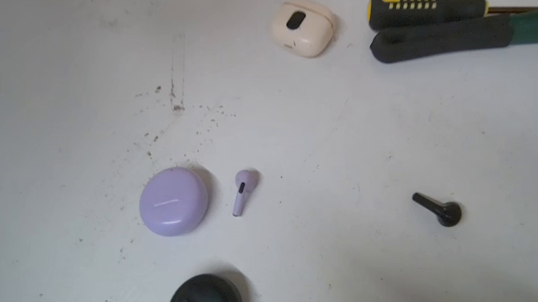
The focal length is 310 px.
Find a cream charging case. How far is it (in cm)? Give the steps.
Location: (306, 22)
Edge pixels: (276, 13), (330, 40)
Size in pixels = √((330 - 276)² + (40 - 13)²) = 60 px
True size ≈ 5.2 cm
Depth = focal length × true size / size in pixels = 310 × 5.2 / 60 = 26.9 cm
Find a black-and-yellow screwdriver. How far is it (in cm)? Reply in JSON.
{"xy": [397, 7], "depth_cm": 24.2}
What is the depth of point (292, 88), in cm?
26.1
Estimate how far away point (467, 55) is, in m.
0.25
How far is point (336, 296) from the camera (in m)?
0.20
